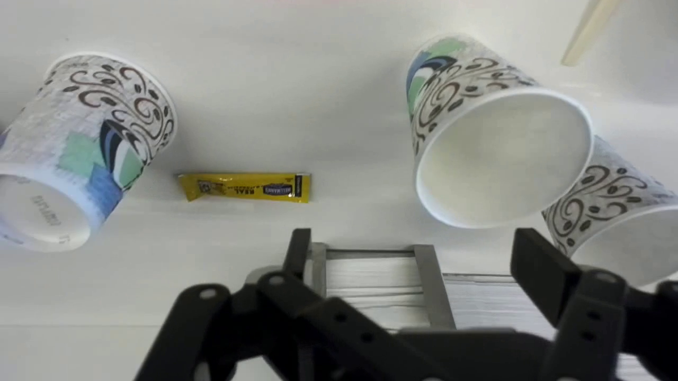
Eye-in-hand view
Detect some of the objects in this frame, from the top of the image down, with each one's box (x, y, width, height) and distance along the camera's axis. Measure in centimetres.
- wooden stir stick: [561, 0, 60, 66]; 26.2 cm
- patterned paper cup: [406, 35, 187, 193]; 22.1 cm
- patterned paper cup: [0, 53, 176, 198]; 22.5 cm
- patterned paper cup: [542, 137, 136, 150]; 23.2 cm
- yellow condiment packet: [178, 173, 132, 30]; 34.2 cm

